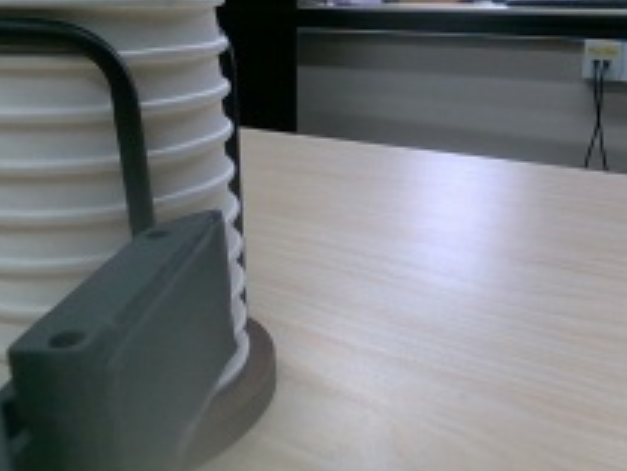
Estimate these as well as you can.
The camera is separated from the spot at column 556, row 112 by 144 cm.
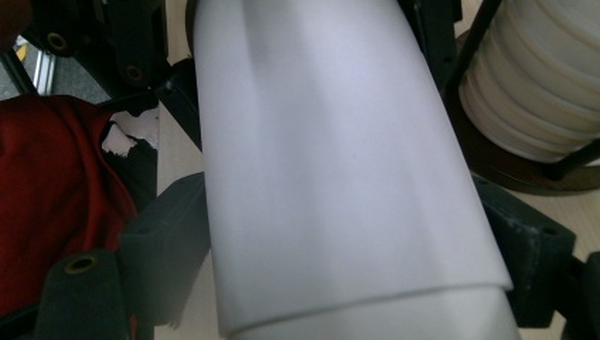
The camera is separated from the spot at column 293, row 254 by 5 cm.
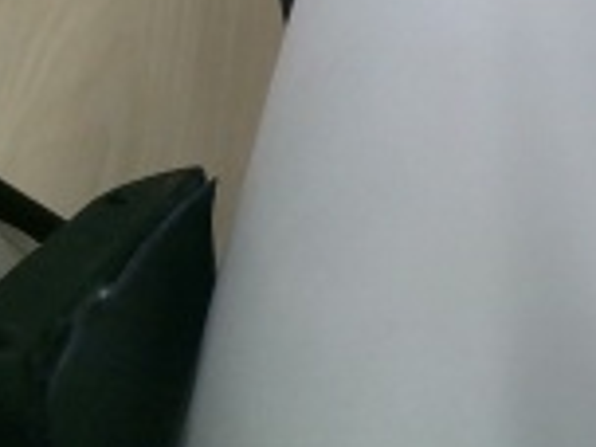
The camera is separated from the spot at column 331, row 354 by 6 cm.
